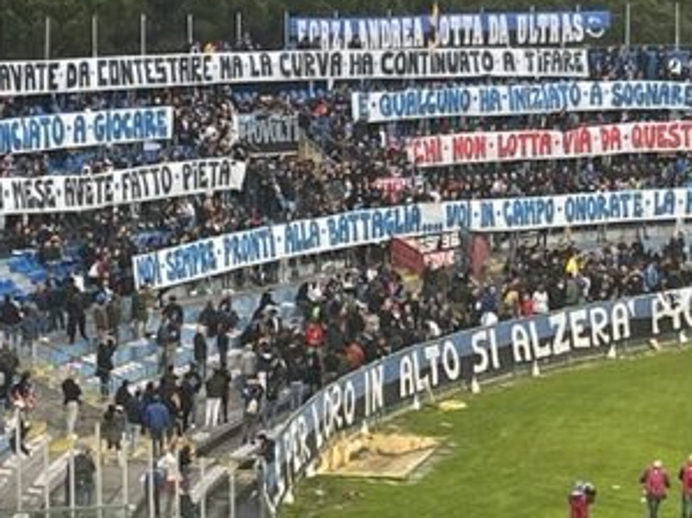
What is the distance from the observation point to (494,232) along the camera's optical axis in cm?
6159

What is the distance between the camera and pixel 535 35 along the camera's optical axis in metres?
74.5

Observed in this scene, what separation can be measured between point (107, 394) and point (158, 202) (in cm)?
1595

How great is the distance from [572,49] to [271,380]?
34.9 meters

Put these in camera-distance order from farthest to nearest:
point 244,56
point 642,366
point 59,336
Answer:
point 244,56
point 642,366
point 59,336

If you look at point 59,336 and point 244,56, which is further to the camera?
point 244,56

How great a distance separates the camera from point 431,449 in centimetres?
4278

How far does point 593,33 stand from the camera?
246 ft

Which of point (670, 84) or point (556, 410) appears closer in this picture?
point (556, 410)

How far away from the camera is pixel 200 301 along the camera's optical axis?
49.9 metres

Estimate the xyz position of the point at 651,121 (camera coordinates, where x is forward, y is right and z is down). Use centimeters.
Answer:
(7005, 961, -433)

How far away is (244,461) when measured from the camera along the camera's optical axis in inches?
1294

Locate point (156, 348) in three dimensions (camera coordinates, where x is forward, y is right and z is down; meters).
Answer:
(43.26, -3.68, 1.73)

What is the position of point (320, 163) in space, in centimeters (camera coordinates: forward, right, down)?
(6118, -70, -263)

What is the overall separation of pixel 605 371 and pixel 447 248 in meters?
7.44

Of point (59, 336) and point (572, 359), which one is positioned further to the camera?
point (572, 359)

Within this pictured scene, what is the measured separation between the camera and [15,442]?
29445 mm

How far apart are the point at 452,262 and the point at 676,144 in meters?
12.6

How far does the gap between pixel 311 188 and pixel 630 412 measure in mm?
14272

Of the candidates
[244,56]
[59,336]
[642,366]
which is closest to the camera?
[59,336]

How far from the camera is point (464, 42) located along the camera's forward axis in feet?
237

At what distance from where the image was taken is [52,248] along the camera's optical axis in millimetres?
47169

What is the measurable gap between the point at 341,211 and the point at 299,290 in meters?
7.23
